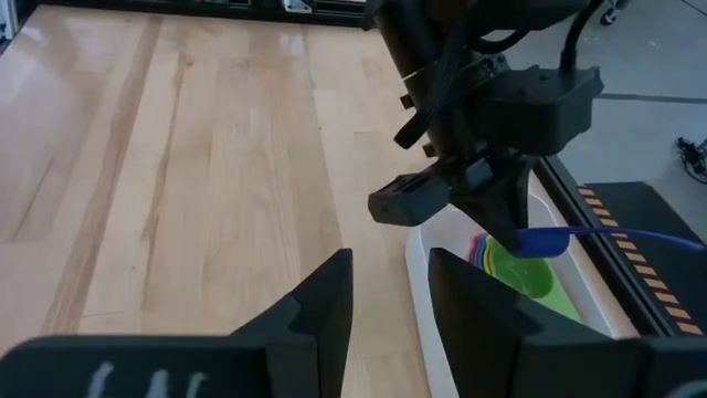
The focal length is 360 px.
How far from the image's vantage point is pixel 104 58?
506 millimetres

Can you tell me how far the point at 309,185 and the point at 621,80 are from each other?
315.8 cm

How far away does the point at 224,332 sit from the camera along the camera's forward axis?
1.016ft

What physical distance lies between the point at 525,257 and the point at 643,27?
4429 mm

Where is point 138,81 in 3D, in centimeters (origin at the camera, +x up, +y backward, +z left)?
(16.6, -48.8, 29.6)

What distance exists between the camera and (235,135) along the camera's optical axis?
457 mm

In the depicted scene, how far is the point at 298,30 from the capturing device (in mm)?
644

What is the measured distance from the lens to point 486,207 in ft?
0.827

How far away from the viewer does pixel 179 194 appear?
388 millimetres

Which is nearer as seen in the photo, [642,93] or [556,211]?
[556,211]

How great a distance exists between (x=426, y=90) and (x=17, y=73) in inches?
21.22

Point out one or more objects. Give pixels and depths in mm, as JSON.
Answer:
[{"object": "green cup", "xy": [525, 271], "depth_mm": 309}]

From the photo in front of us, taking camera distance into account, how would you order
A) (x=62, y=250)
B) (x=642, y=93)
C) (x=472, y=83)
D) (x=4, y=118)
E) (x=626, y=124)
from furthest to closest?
(x=642, y=93), (x=626, y=124), (x=4, y=118), (x=62, y=250), (x=472, y=83)

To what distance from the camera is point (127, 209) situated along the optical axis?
0.365 m

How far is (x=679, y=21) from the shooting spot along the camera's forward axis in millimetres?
3612

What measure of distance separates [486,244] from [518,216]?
59 millimetres

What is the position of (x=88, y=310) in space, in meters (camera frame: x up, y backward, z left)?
(-0.092, -0.301, 0.225)

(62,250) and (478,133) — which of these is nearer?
(478,133)
